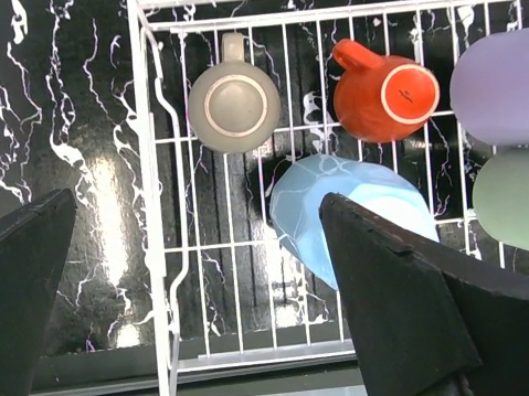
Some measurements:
Which of the small grey-brown cup located at 233,99 or the blue mug could be slid left, as the camera sees it, without getting any closer to the other?
the small grey-brown cup
If the small grey-brown cup located at 233,99 were nudged slightly leftward in the image, would it get farther sideways from the lavender tumbler?
yes
A tight bounding box around the blue mug must grow to also include the lavender tumbler. Which side edge has to be pushed outward, the right or left one?
right
